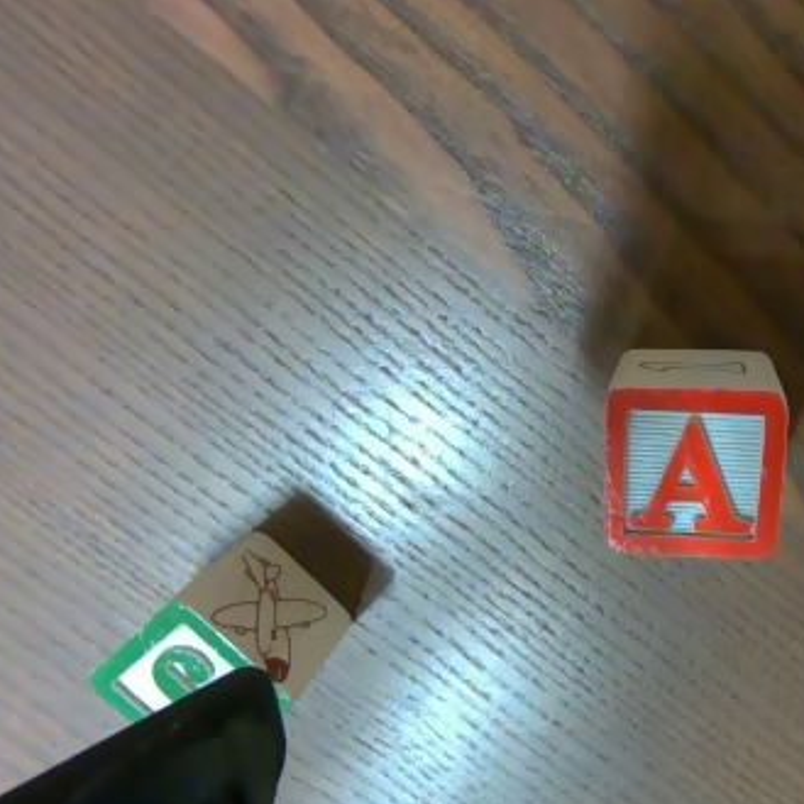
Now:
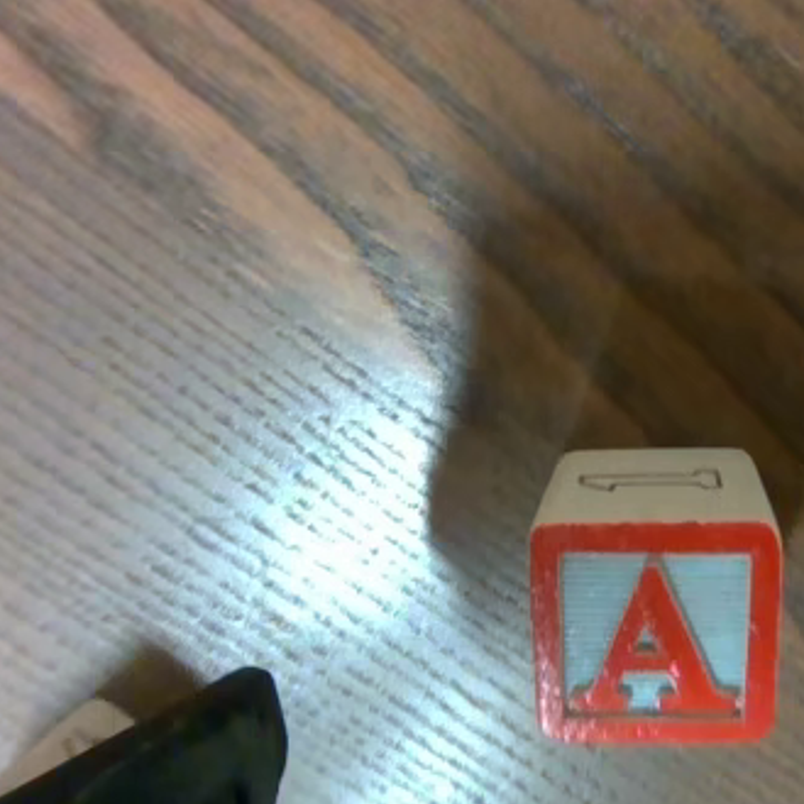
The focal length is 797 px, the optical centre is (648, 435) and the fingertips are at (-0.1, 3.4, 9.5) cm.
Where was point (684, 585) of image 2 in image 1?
[716, 438]
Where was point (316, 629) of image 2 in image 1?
[427, 483]
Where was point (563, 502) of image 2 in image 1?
[629, 376]
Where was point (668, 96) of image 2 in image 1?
[717, 76]
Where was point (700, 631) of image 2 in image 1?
[725, 473]
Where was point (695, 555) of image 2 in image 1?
[724, 415]
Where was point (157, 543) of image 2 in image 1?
[311, 412]
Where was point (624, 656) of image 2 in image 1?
[670, 489]
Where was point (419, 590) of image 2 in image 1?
[507, 454]
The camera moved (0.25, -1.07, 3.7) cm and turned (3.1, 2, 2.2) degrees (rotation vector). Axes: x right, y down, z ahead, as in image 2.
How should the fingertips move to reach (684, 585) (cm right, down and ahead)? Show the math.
In image 1: (716, 438)
Lens distortion: small
Corrected for the turn = (716, 438) rotated by (-3.1, -2, -2.2) degrees = (689, 479)
Parallax in y = 479 − 585 = -106 px
Pixels from centre = 479 − 435 = 44 px
Depth = (focal length × move down − pixels from centre × move ahead) / parallax = (797 × (-1.07) − 44 × 3.7) / (-106) = (-852.79 − 162.8) / (-106) = -1015.59 / (-106) = 9.6 cm
Right of the camera = (x − centre x) × depth / focal length = (684 − 648) × 9.6 / 797 = 0.4 cm
Down from the camera = (y − centre y) × depth / focal length = (585 − 435) × 9.6 / 797 = 1.8 cm
From the fingertips = (right, down, depth) − fingertips = (0.4, 1.8, 9.6) − (-0.1, 3.4, 9.5) = (0.5, -1.6, 0.1) cm
Between the fingers? maybe
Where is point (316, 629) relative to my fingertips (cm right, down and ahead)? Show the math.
In image 1: (427, 483)
Lens distortion: small
Corrected for the turn = (427, 483) rotated by (-3.1, -2, -2.2) degrees = (398, 536)
Parallax in y = 536 − 629 = -93 px
Pixels from centre = 536 − 435 = 101 px
Depth = (focal length × move down − pixels from centre × move ahead) / parallax = (797 × (-1.07) − 101 × 3.7) / (-93) = (-852.79 − 373.7) / (-93) = -1226.49 / (-93) = 13.2 cm
Right of the camera = (x − centre x) × depth / focal length = (316 − 648) × 13.2 / 797 = -5.5 cm
Down from the camera = (y − centre y) × depth / focal length = (629 − 435) × 13.2 / 797 = 3.2 cm
From the fingertips = (right, down, depth) − fingertips = (-5.5, 3.2, 13.2) − (-0.1, 3.4, 9.5) = (-5.4, -0.2, 3.7) cm
Between the fingers? no
